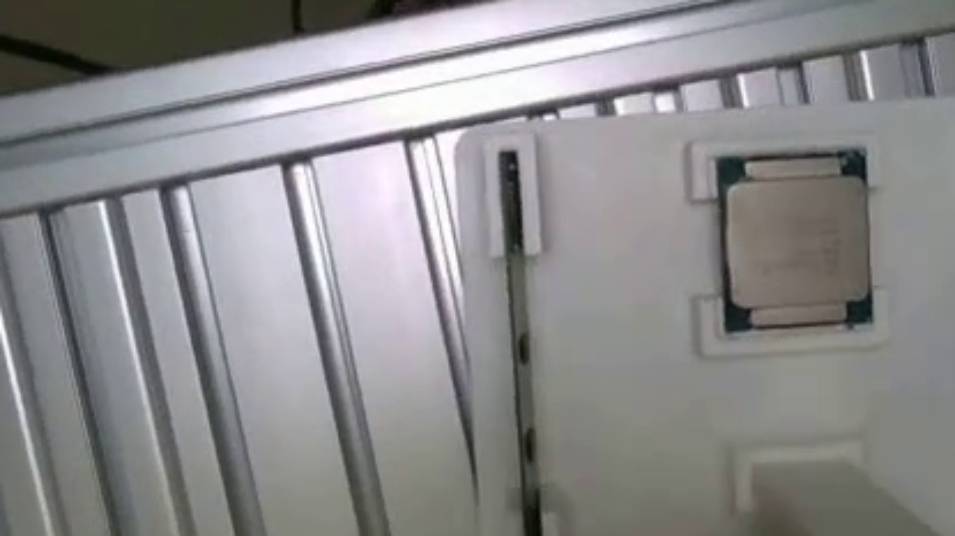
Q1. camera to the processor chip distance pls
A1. I'd say 26.9 cm.

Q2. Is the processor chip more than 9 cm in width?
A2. No.

